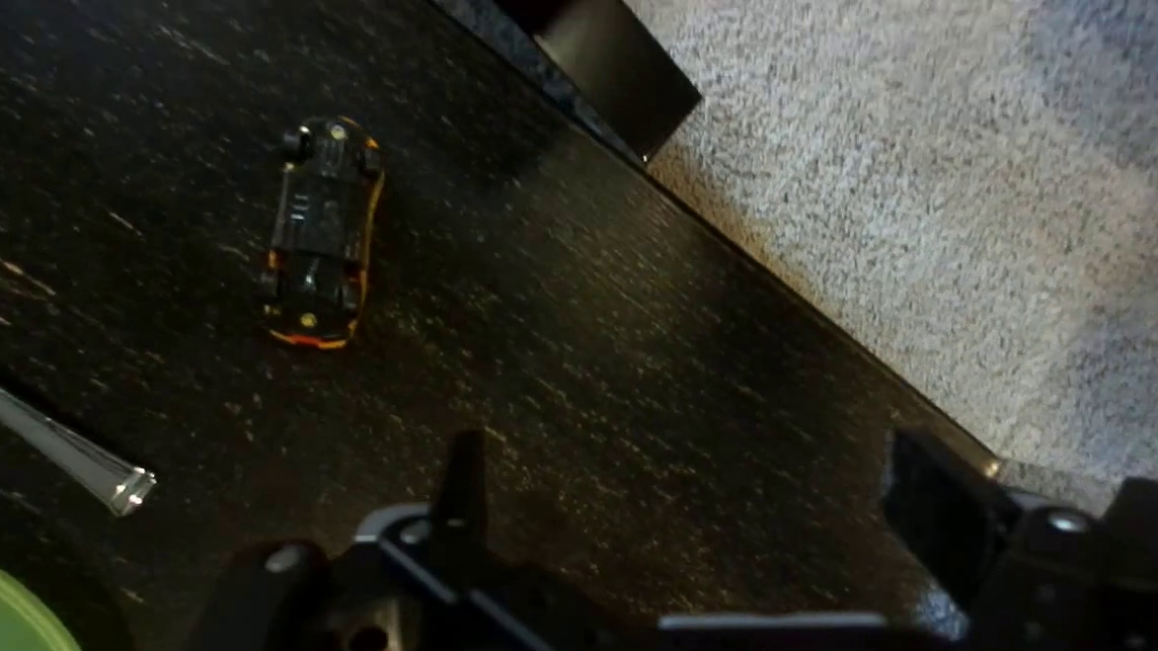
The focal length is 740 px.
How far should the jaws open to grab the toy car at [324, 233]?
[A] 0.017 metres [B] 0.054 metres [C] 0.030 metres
C

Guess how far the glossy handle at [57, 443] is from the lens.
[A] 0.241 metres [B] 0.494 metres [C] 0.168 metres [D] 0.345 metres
A

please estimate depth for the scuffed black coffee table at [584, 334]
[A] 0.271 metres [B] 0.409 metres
A

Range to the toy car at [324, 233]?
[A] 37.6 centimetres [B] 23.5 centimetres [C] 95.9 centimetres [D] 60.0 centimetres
B

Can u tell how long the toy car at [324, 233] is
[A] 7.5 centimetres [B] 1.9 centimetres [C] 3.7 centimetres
A

